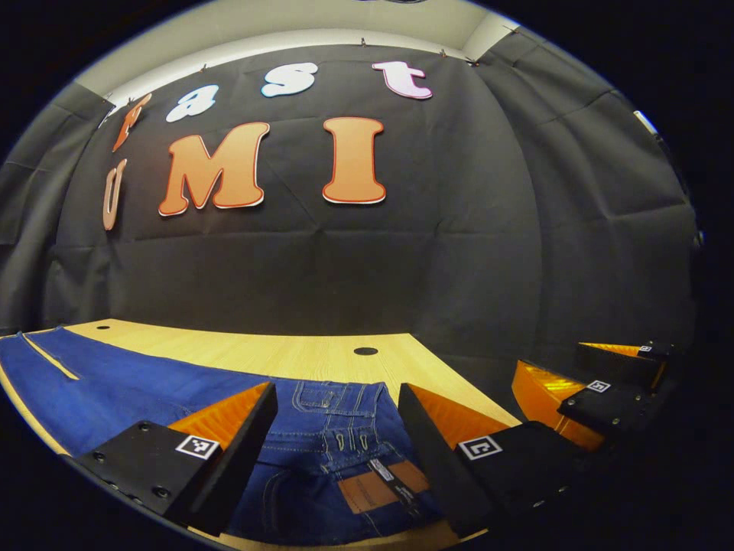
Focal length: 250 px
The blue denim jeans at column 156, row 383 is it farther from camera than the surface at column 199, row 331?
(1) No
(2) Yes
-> 1
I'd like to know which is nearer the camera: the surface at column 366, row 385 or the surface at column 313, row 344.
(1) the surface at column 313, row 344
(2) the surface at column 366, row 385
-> 2
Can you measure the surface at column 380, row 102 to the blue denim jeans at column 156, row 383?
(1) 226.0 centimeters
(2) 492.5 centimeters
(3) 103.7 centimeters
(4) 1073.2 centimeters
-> 3
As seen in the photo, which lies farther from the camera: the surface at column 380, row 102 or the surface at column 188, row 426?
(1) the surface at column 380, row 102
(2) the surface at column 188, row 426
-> 1
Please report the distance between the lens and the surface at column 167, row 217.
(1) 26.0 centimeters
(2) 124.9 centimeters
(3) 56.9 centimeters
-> 3
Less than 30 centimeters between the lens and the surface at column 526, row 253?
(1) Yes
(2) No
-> 2
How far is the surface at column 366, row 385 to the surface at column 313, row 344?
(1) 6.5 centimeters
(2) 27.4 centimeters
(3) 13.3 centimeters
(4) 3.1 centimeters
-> 2
